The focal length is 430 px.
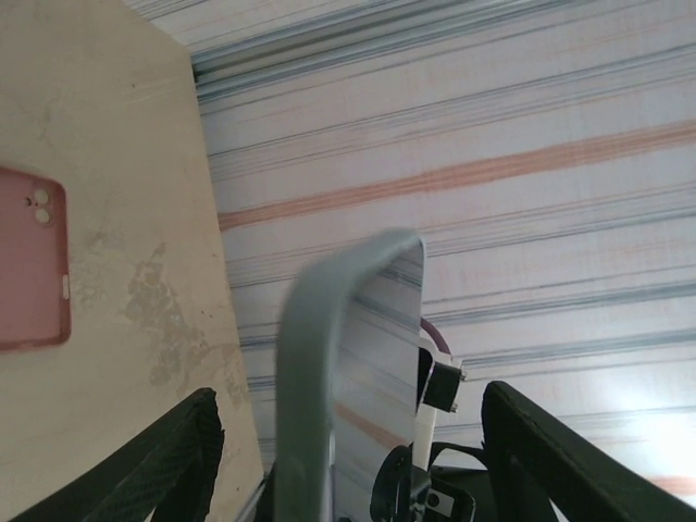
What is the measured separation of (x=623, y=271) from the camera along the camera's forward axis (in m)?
0.637

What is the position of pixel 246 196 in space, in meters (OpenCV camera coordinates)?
(-0.171, -0.109, 0.746)

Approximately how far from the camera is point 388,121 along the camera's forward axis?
68.8 cm

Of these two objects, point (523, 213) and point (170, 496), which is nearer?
point (170, 496)

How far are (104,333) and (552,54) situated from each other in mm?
706

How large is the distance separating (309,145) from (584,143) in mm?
430

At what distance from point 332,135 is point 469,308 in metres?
0.363

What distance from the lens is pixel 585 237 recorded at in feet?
2.114

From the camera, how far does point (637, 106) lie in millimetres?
616

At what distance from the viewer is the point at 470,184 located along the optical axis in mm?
672

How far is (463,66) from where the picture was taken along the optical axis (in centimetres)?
65.9

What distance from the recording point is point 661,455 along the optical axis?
2.117 ft

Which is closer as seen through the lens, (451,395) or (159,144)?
(451,395)

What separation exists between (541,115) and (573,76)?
0.234ft

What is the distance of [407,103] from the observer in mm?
680

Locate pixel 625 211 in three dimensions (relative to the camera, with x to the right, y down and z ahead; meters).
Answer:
(0.424, -0.070, 0.630)
